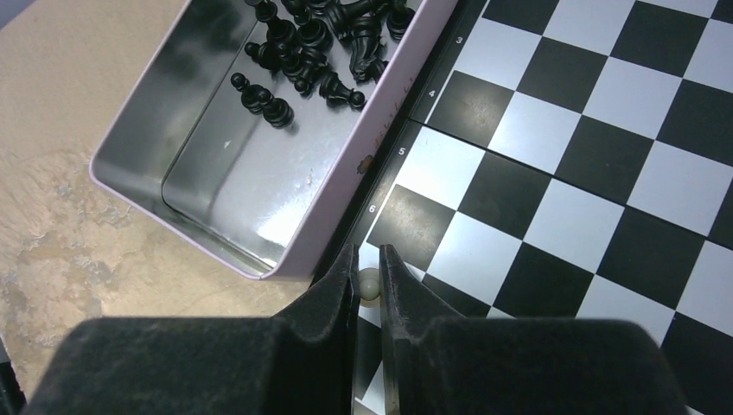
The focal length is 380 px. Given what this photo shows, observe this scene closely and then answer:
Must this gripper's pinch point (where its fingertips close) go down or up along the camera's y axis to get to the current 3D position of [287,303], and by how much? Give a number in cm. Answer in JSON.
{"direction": "down", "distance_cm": 3.2}

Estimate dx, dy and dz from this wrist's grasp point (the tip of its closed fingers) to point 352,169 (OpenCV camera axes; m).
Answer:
(-0.008, -0.035, 0.020)

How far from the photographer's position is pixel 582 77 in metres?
0.173

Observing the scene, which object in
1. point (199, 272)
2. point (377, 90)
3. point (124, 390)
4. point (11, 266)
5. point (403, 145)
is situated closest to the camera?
point (124, 390)

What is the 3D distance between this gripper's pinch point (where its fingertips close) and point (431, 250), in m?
0.035

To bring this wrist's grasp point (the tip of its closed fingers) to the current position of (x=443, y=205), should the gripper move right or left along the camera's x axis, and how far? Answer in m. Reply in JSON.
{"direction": "right", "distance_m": 0.034}

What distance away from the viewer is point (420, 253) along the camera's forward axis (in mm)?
172

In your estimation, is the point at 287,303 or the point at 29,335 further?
the point at 29,335

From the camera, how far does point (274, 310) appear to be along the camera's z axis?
7.77 inches

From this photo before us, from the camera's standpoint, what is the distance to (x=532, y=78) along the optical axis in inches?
6.99

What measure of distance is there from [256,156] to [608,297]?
0.617 ft

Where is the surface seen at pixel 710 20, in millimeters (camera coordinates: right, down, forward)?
(151, -86, 166)

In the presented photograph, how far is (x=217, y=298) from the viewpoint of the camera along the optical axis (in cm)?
20.5

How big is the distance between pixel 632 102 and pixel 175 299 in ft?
0.826

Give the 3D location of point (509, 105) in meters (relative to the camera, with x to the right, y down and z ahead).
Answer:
(0.064, -0.051, 0.177)

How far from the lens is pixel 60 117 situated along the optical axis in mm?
254

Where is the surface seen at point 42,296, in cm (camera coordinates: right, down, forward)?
(-20.4, 5.1, 22.8)

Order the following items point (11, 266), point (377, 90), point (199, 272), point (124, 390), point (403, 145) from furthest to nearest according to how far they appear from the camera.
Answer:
point (11, 266), point (199, 272), point (403, 145), point (377, 90), point (124, 390)

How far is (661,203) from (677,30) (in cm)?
8.1

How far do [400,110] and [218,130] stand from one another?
0.365 feet

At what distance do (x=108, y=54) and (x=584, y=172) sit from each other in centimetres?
30.6

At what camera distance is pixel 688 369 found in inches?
5.62

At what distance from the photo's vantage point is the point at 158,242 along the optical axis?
0.219m

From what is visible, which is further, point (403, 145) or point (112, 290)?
point (112, 290)

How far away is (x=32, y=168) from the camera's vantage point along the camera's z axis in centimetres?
25.0

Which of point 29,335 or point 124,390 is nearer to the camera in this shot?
point 124,390

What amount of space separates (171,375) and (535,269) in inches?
6.16
